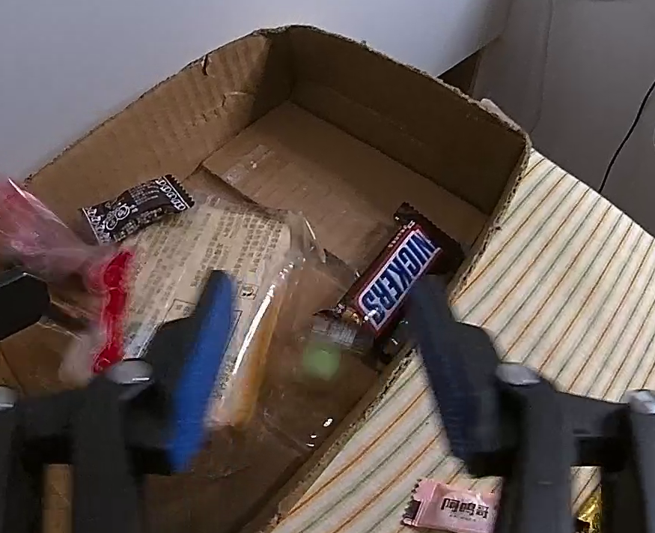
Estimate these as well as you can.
Roughly how far is the point at (83, 254) from the point at (84, 116) in the actual scene (meters)? Roughly is fine.
Around 0.11 metres, point to point.
Measure how much further back the point at (231, 133) is relative to the point at (83, 254). I need it in meters. Roughly is fine.
The gap is 0.09 metres.
Estimate the true distance between the point at (22, 215) and the point at (407, 357). I need it in meters. Roughly is fine.
~0.17 metres
